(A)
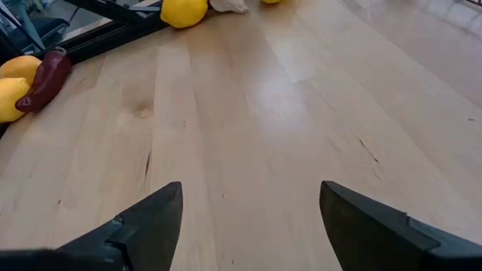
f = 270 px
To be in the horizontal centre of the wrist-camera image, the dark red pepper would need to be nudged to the right.
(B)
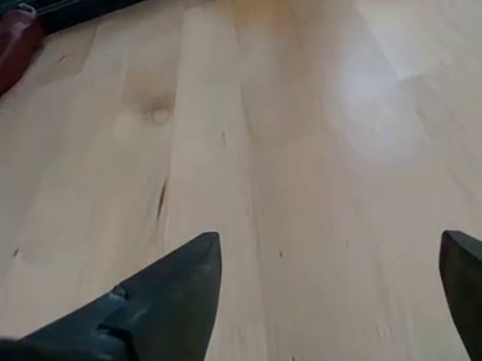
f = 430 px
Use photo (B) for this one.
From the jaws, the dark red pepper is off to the left as seen in the photo.
